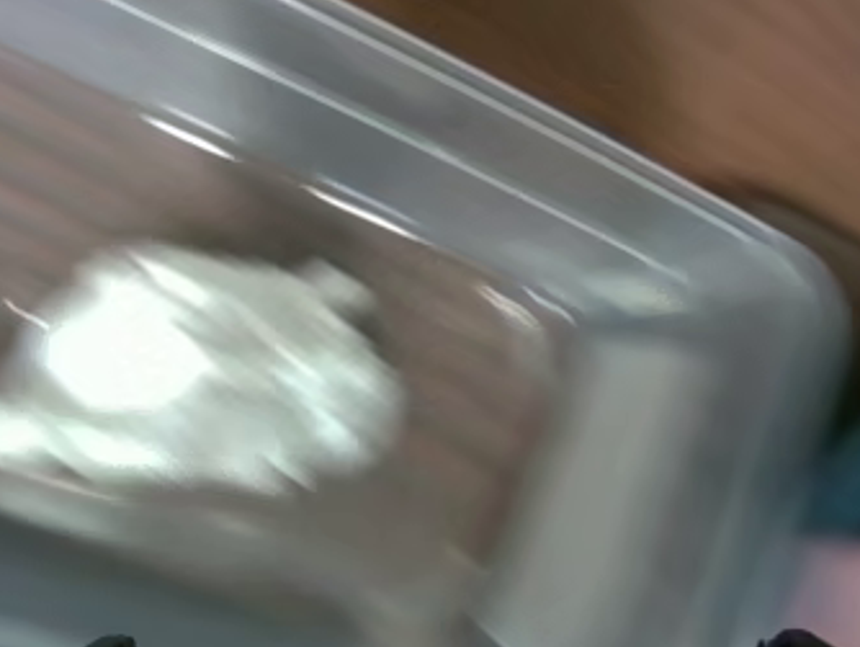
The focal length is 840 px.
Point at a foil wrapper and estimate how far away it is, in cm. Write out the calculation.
Location: (196, 375)
Endpoints: (8, 359), (396, 378)
Span in the image = sqrt((396 - 8)**2 + (378 - 359)**2) = 388 px
Actual span ~ 10.3 cm
Depth = focal length * actual span / span in the image = 840 * 10.3 / 388 = 22.3 cm
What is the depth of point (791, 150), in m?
0.284
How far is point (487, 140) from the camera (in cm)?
16.7
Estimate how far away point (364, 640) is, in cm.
24.5
